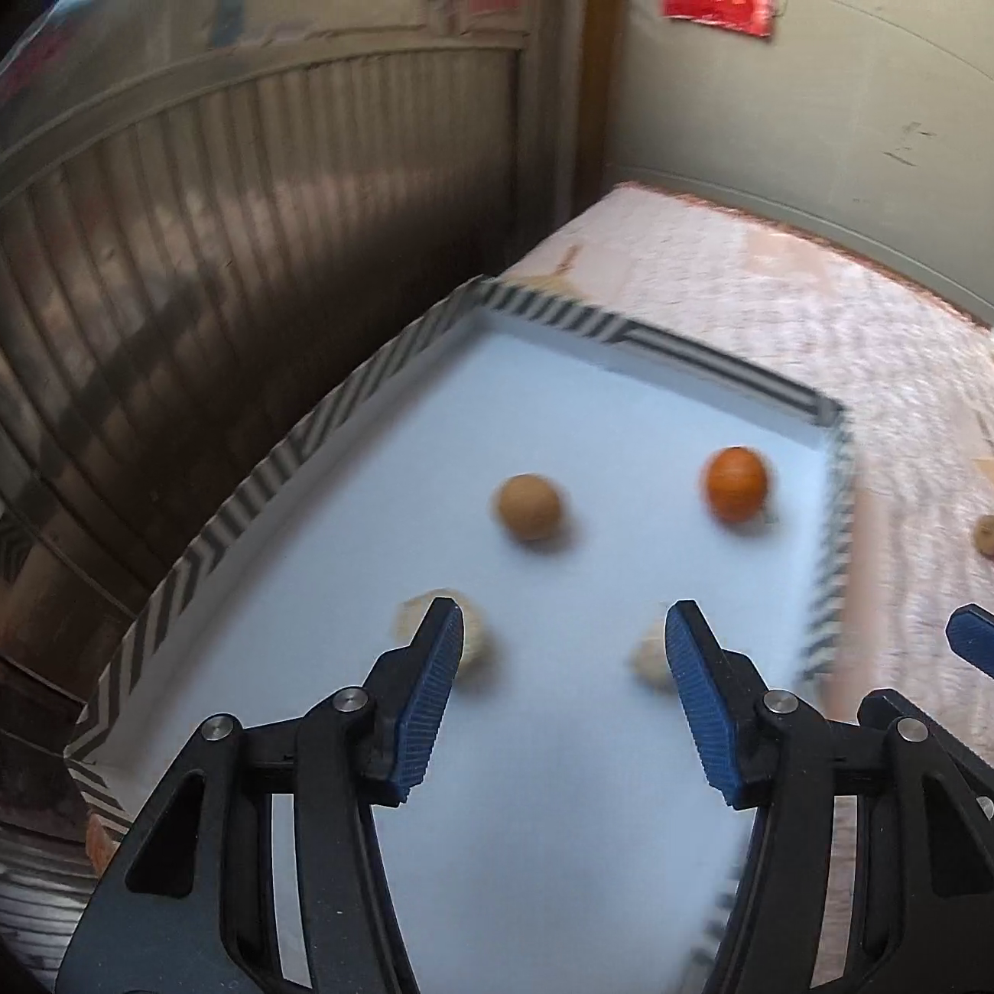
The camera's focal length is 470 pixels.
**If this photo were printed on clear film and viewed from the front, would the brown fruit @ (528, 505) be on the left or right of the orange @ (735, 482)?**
Left.

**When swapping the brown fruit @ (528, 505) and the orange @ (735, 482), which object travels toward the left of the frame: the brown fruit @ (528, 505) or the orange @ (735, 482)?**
The orange.

